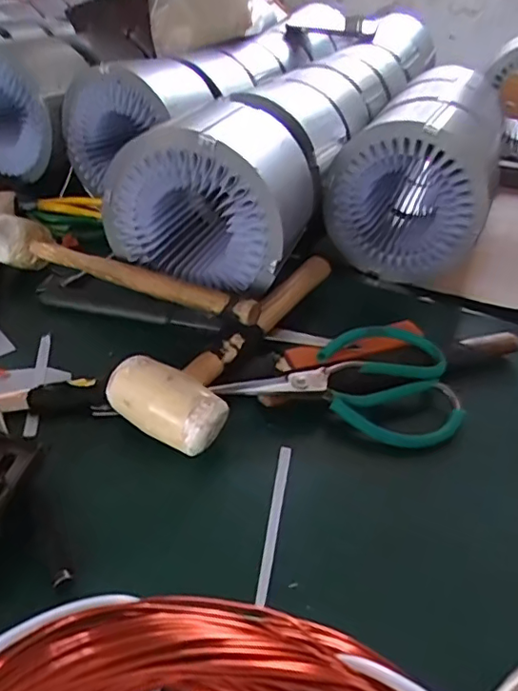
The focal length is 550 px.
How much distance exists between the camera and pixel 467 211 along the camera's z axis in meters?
0.505

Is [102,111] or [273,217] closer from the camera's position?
[273,217]

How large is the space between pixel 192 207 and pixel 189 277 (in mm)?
63

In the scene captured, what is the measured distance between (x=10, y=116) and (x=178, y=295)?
0.382 metres

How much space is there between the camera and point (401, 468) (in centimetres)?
39.5

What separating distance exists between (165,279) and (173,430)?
0.139 m

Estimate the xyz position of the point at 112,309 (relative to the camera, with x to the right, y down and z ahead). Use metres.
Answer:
(-0.125, -0.031, 0.471)

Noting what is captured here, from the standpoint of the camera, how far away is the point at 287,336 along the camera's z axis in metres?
0.450

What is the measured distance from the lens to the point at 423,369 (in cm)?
41.4

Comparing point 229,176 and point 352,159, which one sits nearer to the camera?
point 229,176

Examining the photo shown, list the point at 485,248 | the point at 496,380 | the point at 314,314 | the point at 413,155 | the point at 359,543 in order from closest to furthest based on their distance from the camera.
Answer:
1. the point at 359,543
2. the point at 496,380
3. the point at 413,155
4. the point at 314,314
5. the point at 485,248

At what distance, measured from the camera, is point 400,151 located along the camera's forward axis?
50.9 cm

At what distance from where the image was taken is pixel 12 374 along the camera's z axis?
16.12 inches

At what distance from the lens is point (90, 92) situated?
610mm

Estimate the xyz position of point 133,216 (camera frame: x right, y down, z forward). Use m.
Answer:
(-0.103, -0.106, 0.452)

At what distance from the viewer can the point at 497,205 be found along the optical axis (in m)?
0.789

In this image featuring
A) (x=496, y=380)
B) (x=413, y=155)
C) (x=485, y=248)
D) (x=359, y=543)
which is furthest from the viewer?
(x=485, y=248)

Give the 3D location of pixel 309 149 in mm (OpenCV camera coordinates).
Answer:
(50, -191, 536)

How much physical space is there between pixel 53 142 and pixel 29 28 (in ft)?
1.142

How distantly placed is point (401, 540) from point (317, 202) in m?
0.330

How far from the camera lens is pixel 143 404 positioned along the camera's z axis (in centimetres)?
34.8

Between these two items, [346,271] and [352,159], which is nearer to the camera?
[352,159]

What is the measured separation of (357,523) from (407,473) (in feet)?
0.167
